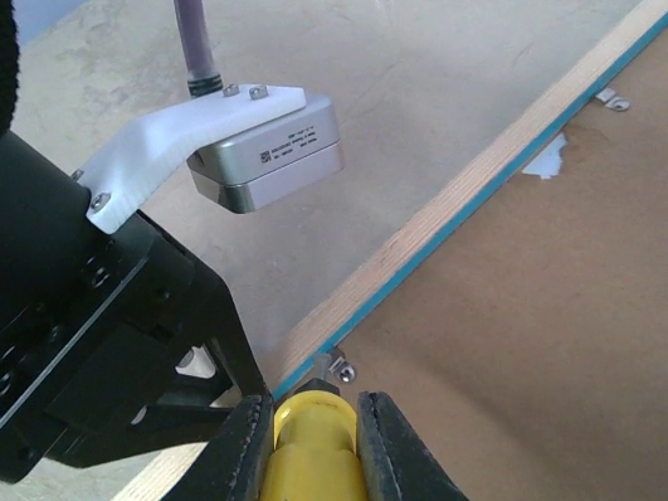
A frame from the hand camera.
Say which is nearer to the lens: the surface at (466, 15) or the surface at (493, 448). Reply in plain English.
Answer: Between the surface at (466, 15) and the surface at (493, 448), the one more in the foreground is the surface at (493, 448).
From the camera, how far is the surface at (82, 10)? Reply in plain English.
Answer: The range from the camera to the surface at (82, 10) is 483 mm.
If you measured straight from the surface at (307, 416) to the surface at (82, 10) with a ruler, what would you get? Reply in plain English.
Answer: The distance of the surface at (307, 416) from the surface at (82, 10) is about 537 mm.
